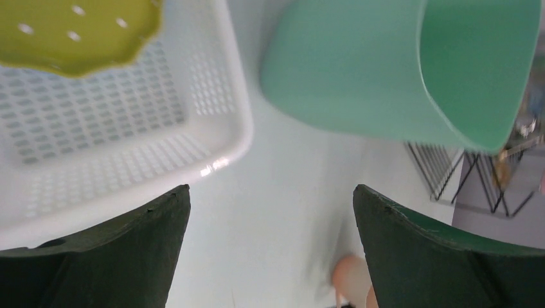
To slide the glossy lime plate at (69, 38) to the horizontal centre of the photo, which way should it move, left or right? Right
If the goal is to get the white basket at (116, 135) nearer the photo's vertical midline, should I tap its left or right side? Left
